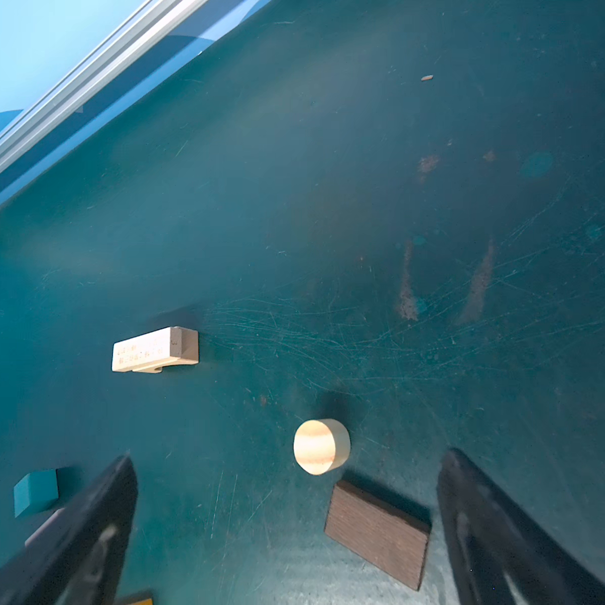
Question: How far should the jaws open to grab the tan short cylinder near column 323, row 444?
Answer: 39mm

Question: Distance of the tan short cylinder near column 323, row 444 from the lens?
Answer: 221mm

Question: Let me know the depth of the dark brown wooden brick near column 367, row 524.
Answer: 210mm

